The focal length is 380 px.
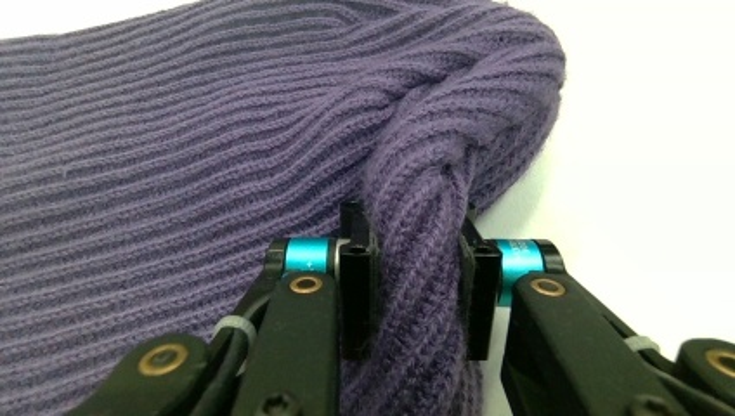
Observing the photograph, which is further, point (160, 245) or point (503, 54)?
point (160, 245)

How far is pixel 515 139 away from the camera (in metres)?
0.100

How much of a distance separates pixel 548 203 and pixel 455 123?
7.6 centimetres

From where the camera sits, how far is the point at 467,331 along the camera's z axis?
3.19 inches

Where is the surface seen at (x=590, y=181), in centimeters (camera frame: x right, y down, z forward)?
(8.7, -1.0, 14.6)

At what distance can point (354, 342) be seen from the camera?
3.21 inches

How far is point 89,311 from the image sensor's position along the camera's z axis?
117 mm

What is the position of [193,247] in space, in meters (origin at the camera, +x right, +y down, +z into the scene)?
(-0.054, 0.013, 0.117)

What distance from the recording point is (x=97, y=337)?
103 millimetres

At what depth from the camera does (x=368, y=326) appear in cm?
8.0

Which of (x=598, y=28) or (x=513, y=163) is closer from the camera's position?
(x=513, y=163)

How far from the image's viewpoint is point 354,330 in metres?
0.081

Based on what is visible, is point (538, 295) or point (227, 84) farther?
point (227, 84)

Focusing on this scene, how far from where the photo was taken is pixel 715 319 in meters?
0.120

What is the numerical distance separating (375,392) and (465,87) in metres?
0.073

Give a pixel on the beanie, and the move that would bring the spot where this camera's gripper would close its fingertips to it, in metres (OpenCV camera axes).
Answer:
(420, 260), offset (0.001, 0.005, -0.031)

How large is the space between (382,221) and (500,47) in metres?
0.054
